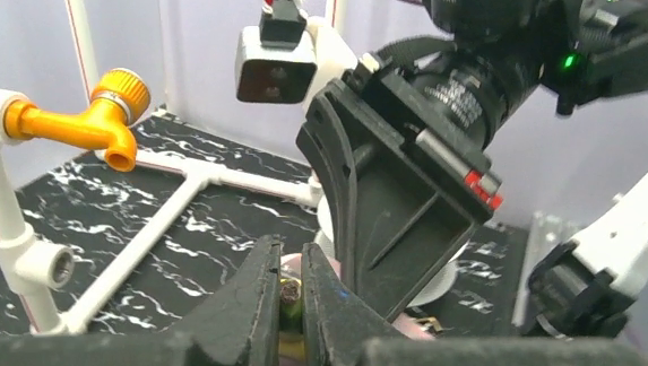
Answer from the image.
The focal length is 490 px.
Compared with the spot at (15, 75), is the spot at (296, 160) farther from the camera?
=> Yes
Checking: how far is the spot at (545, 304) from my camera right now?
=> Around 50.9 cm
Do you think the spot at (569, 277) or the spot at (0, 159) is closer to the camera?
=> The spot at (0, 159)
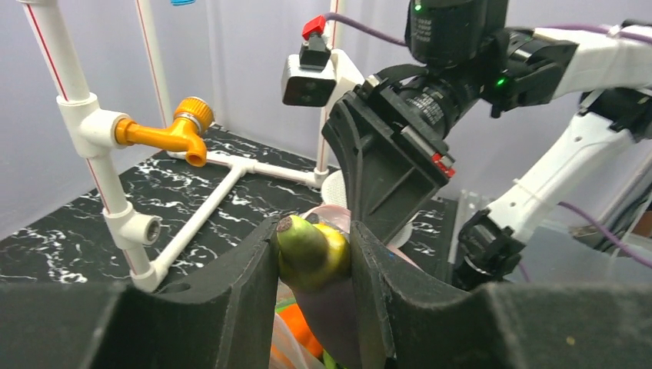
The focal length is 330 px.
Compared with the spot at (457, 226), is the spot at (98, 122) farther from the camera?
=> No
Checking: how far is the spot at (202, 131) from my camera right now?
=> Around 36.3 cm
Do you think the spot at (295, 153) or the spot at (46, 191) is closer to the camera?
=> The spot at (46, 191)
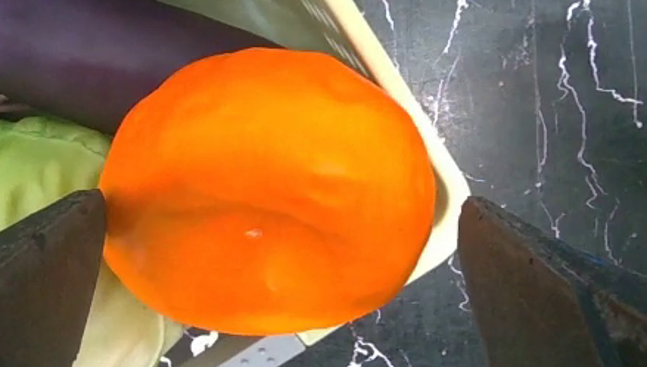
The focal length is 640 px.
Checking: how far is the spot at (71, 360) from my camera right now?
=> Around 12.7 cm
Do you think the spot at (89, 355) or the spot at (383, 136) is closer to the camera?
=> The spot at (383, 136)
